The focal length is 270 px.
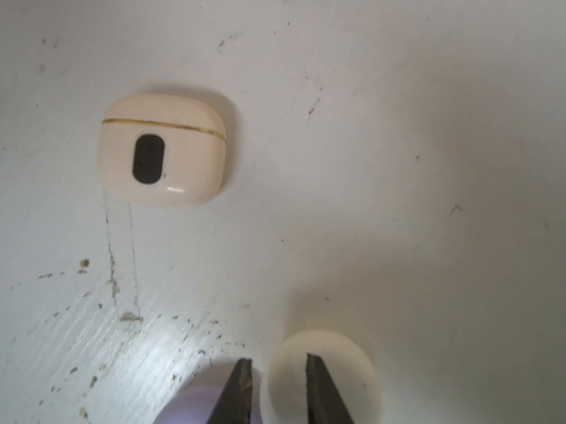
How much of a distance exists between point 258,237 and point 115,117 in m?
0.08

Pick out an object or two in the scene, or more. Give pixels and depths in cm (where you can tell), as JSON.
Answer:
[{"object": "cream case", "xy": [162, 149], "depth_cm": 11.3}, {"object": "white case", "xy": [343, 382]}]

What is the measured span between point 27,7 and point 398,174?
204 millimetres

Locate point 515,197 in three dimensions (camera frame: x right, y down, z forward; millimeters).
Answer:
(109, -6, 133)

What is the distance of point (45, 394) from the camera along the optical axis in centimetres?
12.0

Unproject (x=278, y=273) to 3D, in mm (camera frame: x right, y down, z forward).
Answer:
(-2, 27, 127)

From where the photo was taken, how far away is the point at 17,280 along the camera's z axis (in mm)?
125

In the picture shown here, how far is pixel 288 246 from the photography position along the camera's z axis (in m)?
0.13

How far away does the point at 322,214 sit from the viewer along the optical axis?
5.12 inches

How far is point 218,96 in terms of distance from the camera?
0.14 meters

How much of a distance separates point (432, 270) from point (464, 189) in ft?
0.13

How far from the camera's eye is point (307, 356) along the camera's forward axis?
0.10 m

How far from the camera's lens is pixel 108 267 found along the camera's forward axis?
126 mm

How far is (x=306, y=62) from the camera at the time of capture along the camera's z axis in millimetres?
139

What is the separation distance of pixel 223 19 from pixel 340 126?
7.9cm
